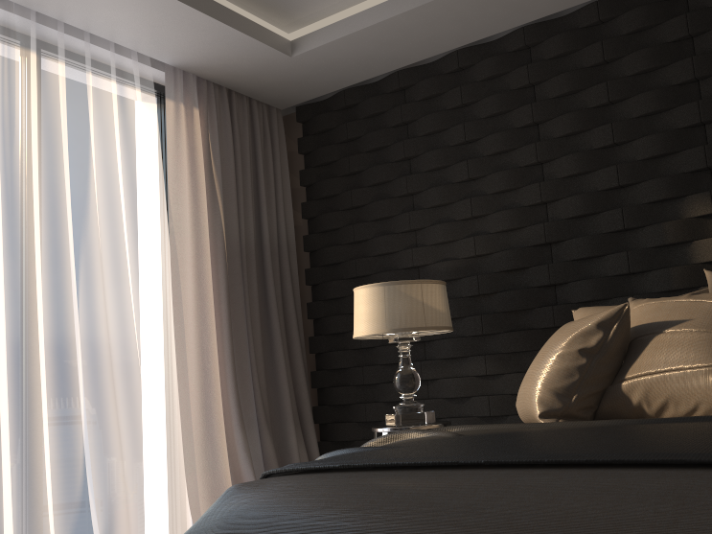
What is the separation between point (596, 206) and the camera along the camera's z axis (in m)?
3.81

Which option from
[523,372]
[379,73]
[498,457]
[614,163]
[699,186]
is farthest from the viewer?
[379,73]

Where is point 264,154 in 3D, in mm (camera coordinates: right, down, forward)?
(-544, -669, 5052)

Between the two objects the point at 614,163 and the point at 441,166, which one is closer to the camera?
the point at 614,163

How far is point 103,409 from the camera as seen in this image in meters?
3.82

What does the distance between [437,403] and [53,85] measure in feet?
7.75

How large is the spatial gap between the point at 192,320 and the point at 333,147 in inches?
52.3

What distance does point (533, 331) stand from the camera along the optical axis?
13.1 ft

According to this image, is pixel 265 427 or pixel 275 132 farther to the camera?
pixel 275 132

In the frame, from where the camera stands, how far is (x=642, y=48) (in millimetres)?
3725

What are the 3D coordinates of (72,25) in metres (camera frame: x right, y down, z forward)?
(-1.28, -1.10, 3.89)

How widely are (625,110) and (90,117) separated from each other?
245cm

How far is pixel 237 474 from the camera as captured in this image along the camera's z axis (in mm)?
4368

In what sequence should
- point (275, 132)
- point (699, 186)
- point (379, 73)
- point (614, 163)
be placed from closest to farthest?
point (699, 186)
point (614, 163)
point (379, 73)
point (275, 132)

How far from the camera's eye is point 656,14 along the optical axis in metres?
3.66

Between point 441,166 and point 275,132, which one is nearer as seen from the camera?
point 441,166

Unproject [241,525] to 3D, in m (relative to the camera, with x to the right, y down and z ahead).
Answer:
(-0.28, 0.62, 2.09)

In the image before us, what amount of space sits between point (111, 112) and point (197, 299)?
1.01 m

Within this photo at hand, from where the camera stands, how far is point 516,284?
161 inches

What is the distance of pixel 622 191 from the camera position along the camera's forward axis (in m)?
3.76

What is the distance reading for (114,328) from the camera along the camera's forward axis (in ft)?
13.0

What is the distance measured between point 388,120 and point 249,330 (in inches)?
54.4

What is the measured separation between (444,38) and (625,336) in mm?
2141
